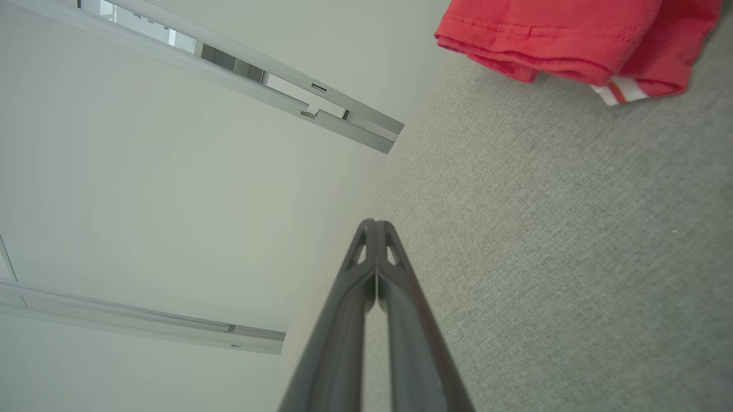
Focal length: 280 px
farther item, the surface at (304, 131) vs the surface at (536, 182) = The surface at (304, 131).
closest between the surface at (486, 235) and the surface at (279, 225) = The surface at (486, 235).
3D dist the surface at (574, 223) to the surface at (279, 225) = 32.9 inches.
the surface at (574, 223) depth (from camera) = 5.8 inches.
